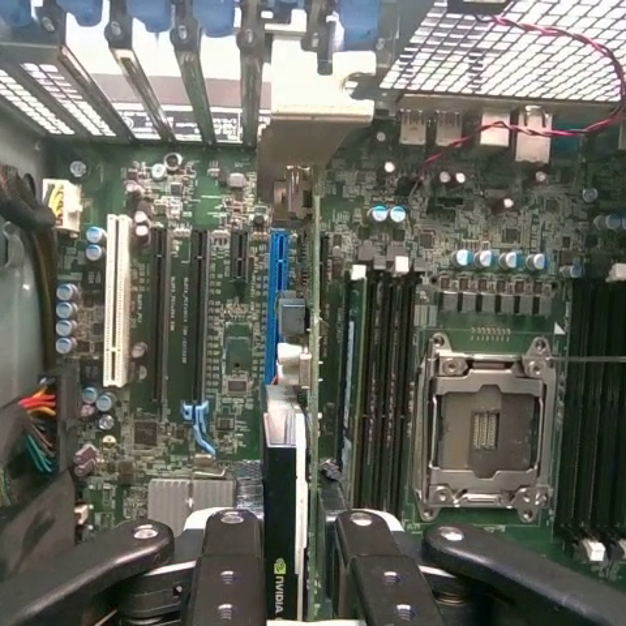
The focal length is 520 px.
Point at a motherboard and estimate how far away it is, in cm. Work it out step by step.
Position in the image: (475, 277)
Opposite edges: (57, 329), (620, 361)
Size in pixels = √((620 − 57)² + (361 − 329)²) = 564 px
Actual size ≈ 26.7 cm
Depth = focal length × actual size ÷ size in pixels = 520 × 26.7 ÷ 564 = 24.6 cm
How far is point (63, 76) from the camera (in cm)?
17.9
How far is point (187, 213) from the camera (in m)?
0.267
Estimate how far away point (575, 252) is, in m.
0.274
